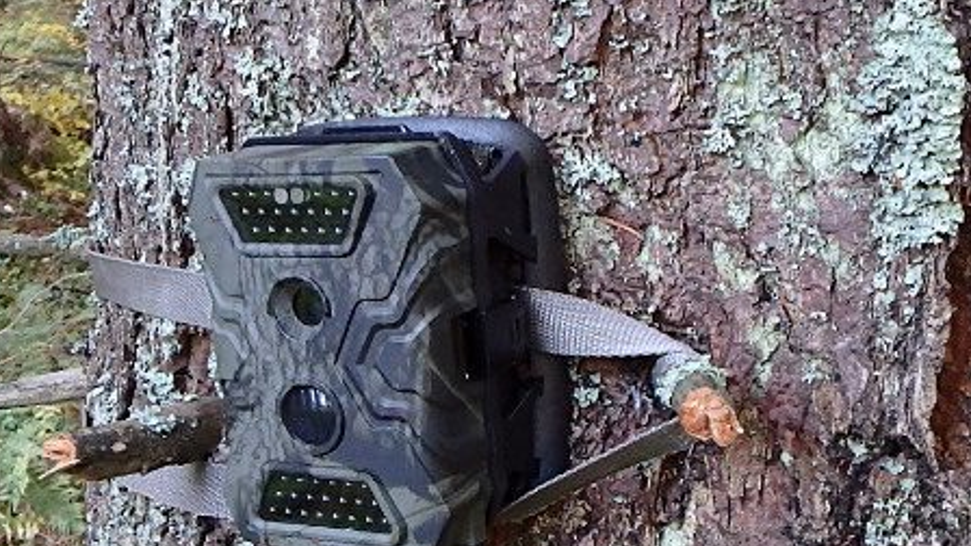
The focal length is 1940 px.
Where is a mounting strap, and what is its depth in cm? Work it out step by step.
Pixel: (547, 334)
Endpoints: (102, 300), (722, 382)
Size in the image = sqrt((722 - 102)**2 + (382 - 300)**2) = 625 px
True size ~ 19.9 cm
Distance = focal length * true size / size in the image = 1940 * 19.9 / 625 = 61.8 cm
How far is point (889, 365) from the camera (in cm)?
59.8
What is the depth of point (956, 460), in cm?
60.2
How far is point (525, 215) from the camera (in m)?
0.62
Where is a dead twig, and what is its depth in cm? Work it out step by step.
Pixel: (137, 440)
Endpoints: (50, 460), (222, 423)
Size in the image = sqrt((222 - 50)**2 + (460 - 423)**2) = 176 px
True size ~ 5.7 cm
Distance = focal length * true size / size in the image = 1940 * 5.7 / 176 = 62.8 cm
